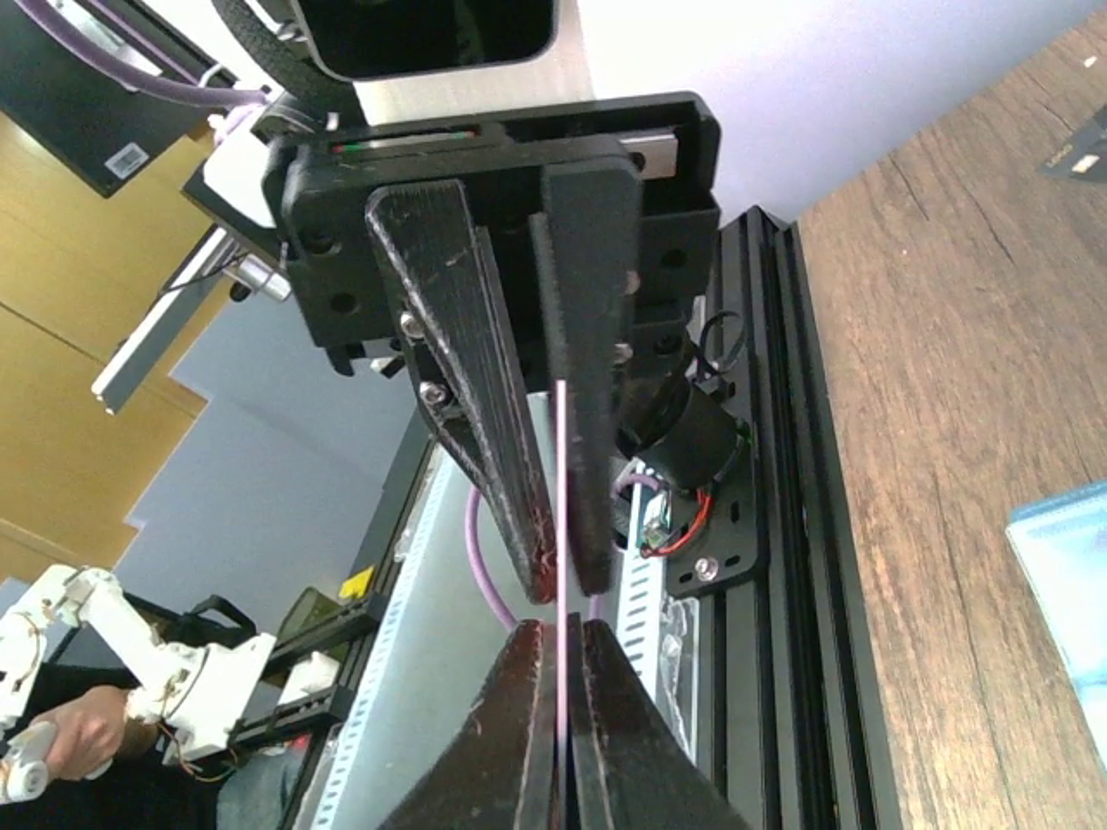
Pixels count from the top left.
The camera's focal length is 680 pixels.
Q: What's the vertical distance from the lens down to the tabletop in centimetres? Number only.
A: 29.9
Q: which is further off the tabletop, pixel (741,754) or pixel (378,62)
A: pixel (378,62)
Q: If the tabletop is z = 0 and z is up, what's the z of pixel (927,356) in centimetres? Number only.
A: 0.0
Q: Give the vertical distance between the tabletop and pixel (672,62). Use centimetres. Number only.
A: 15.4
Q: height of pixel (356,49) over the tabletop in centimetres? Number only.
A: 31.1
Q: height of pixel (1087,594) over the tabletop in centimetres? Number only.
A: 2.1
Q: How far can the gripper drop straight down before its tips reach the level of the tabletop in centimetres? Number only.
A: 24.1
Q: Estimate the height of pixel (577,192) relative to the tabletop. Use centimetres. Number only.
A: 26.7
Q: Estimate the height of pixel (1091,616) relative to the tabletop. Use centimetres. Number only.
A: 1.9
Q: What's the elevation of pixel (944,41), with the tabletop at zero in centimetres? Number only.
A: 1.7
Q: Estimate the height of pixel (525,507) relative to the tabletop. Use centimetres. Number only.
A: 25.0
